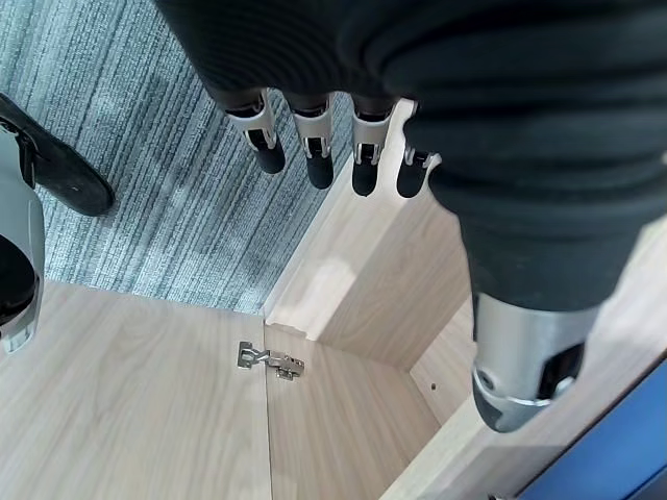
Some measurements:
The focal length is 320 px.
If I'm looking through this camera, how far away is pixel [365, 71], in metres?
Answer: 0.063 m
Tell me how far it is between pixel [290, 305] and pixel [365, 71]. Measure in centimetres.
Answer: 47.6 cm
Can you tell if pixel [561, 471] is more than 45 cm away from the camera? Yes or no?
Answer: no
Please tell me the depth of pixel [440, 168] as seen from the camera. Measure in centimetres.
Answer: 6.2 cm
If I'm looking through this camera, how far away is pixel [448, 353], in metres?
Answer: 0.601 m
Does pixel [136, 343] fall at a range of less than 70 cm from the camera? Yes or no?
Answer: yes
